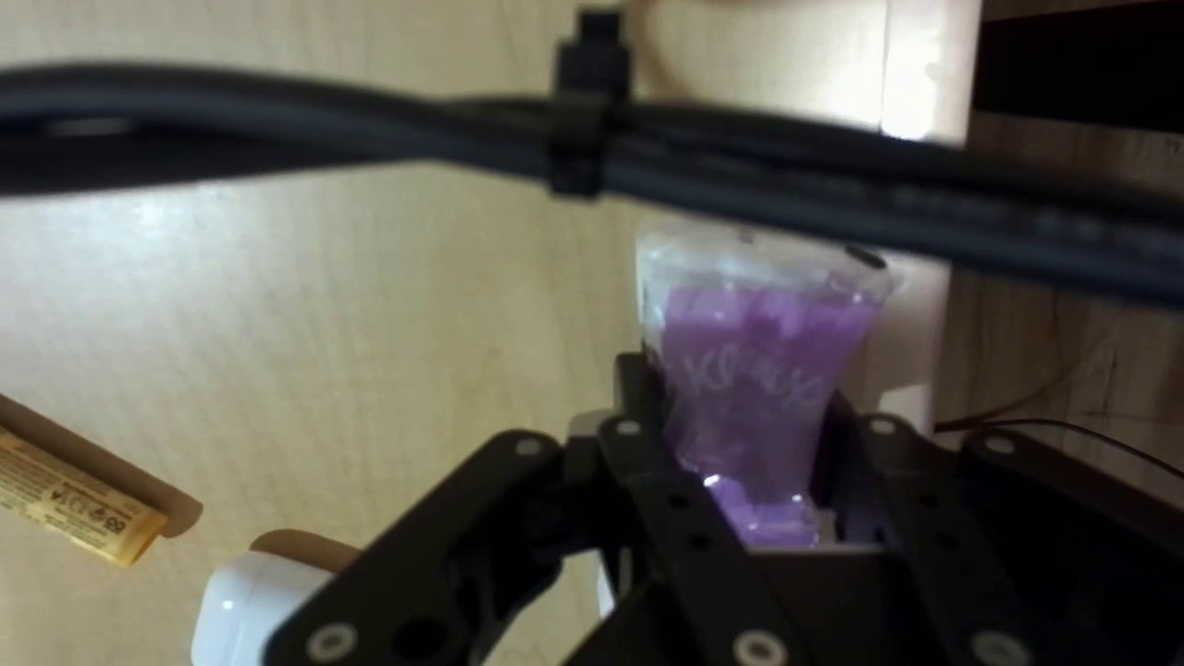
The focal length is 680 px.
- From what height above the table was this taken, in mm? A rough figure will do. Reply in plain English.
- It's 164 millimeters up.
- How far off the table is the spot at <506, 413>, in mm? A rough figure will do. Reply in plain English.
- Its height is 0 millimeters.
